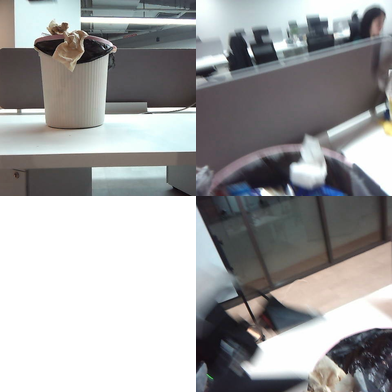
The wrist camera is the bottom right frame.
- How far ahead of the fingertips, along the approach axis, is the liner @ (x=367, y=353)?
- 17cm.
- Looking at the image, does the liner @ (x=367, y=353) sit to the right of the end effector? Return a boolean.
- True
